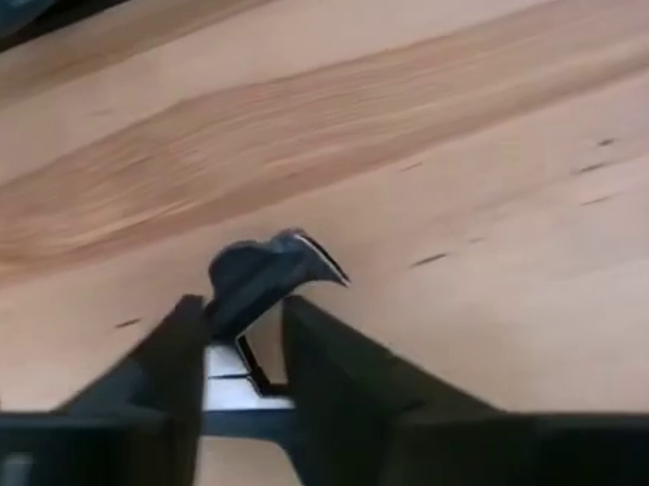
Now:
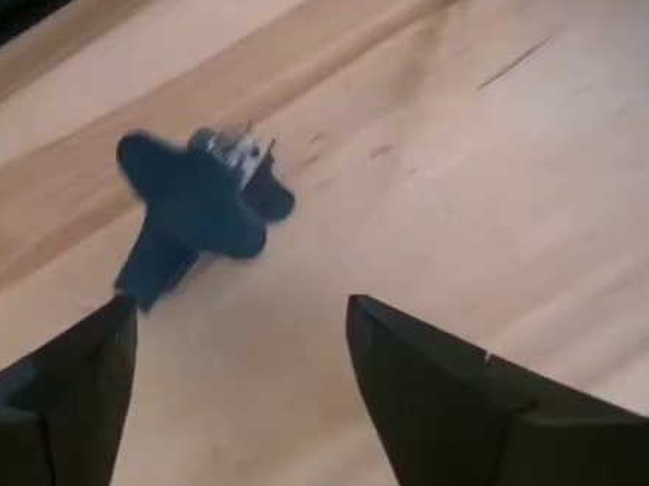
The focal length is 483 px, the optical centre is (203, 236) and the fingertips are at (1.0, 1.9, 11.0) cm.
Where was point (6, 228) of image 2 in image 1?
[202, 164]
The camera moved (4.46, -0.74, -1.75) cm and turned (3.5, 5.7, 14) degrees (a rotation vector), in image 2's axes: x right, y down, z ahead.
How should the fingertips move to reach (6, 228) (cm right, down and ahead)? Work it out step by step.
In image 1: (202, 164)
Lens distortion: small
Without the rotation = (202, 164) rotated by (-3.5, -5.7, -14) degrees = (141, 201)
Shift in x = 141 − 6 = 135 px
Pixels from centre = 141 − 203 = -62 px
Depth = (focal length × move right − pixels from centre × move ahead) ÷ shift = (483 × 4.46 − (-62) × (-1.75)) ÷ 135 = (2154.18 − 108.5) ÷ 135 = 2045.68 ÷ 135 = 15.2 cm
Right of the camera = (x − centre x) × depth ÷ focal length = (6 − 203) × 15.2 ÷ 483 = -6.2 cm
Down from the camera = (y − centre y) × depth ÷ focal length = (228 − 236) × 15.2 ÷ 483 = -0.3 cm
Offset = (right, down, depth) − fingertips = (-6.2, -0.3, 15.2) − (1.0, 1.9, 11.0) = (-7.2, -2.2, 4.2) cm
Between the fingers? no
